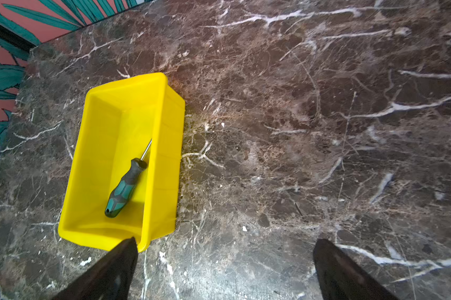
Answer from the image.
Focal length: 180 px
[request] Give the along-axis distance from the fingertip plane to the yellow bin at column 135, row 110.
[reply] About 28.7 cm, forward only.
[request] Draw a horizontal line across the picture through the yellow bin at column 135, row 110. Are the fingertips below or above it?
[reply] The fingertips appear below the yellow bin at column 135, row 110 in the picture.
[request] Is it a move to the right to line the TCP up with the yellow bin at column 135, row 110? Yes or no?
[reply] No.
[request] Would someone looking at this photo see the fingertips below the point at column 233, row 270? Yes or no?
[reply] No.
